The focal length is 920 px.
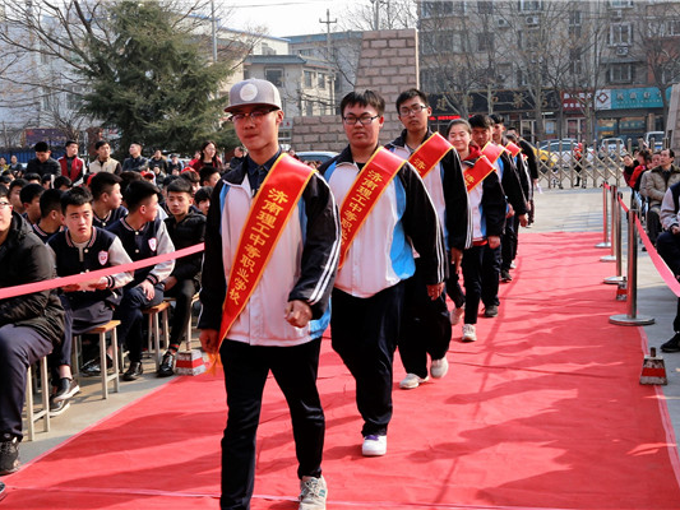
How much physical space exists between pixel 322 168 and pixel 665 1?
140 feet

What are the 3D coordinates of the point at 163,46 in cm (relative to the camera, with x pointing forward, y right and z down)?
(2637, -504, -598)

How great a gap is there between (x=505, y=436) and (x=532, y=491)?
817 millimetres

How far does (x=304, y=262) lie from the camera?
3650 mm

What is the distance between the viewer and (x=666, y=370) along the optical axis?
6.13 meters

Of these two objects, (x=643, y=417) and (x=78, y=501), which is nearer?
(x=78, y=501)

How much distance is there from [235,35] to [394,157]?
32.9 m

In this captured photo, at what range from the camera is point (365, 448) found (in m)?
4.60

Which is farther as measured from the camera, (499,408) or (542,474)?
(499,408)

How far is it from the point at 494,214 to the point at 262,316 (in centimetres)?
409

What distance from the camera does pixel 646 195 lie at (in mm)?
12644

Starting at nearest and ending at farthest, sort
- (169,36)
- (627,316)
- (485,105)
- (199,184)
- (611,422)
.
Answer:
(611,422)
(627,316)
(199,184)
(169,36)
(485,105)

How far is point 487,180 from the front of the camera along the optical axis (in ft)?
24.3

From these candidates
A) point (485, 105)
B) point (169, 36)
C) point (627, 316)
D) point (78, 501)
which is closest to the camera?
point (78, 501)

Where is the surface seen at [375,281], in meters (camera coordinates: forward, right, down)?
(4.55, 0.18, 0.13)

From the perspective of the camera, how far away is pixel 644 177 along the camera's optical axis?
1278 centimetres

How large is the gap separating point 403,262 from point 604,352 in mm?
2781

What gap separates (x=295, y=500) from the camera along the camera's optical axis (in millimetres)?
4045

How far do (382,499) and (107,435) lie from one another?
1910 mm

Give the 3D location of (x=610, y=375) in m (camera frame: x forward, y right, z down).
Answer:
(6.14, 1.81, 0.81)

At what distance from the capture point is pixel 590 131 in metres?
45.3

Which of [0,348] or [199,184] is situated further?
[199,184]

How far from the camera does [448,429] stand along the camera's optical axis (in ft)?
16.6
